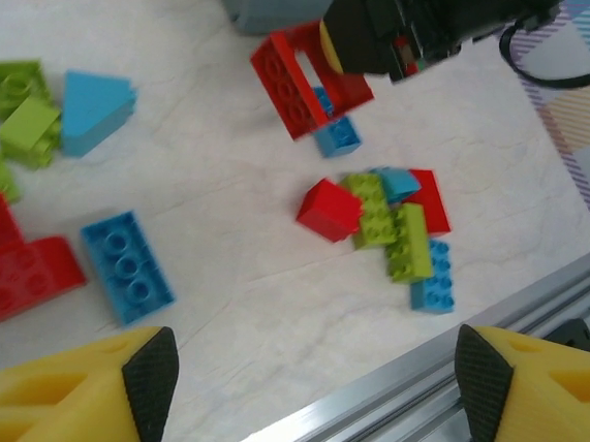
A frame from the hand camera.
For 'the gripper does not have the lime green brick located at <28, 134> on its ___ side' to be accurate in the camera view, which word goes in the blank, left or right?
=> Right.
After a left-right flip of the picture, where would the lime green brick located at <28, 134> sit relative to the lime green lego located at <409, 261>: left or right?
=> Right.
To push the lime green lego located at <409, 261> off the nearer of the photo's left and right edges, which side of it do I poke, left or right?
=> Left.
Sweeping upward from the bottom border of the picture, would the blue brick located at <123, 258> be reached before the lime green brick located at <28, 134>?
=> Yes.
